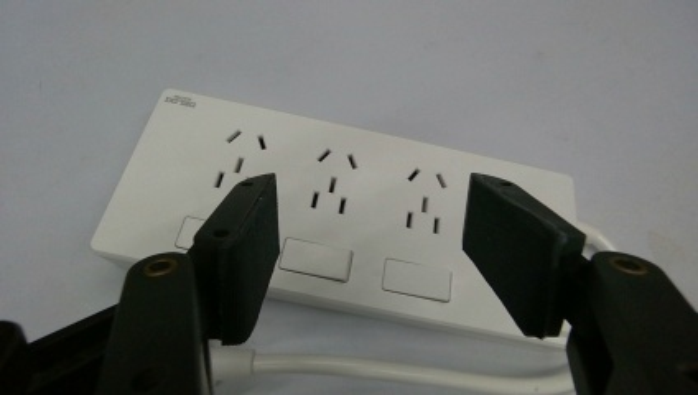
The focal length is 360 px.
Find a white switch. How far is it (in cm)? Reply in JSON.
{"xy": [311, 259], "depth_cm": 15.1}
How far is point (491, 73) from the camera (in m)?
0.23
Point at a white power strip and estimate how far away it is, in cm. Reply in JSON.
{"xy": [374, 260], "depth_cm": 15.4}
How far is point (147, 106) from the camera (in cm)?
19.8
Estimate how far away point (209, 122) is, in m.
0.17
